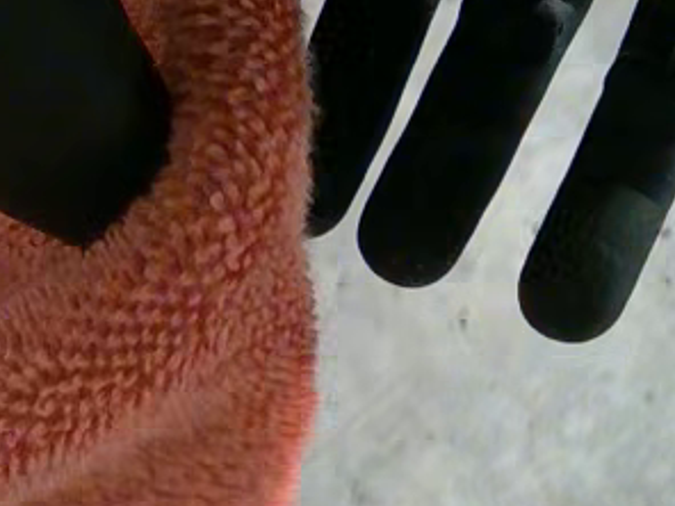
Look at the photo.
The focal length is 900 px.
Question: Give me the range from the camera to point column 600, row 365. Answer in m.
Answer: 0.704m.

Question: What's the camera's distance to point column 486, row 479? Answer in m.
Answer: 0.615m.

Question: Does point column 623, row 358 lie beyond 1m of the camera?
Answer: No.

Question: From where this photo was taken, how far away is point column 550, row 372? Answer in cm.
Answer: 68.2cm.

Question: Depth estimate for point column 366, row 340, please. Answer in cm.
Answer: 63.0cm.

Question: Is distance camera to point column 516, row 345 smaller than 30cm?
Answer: No.

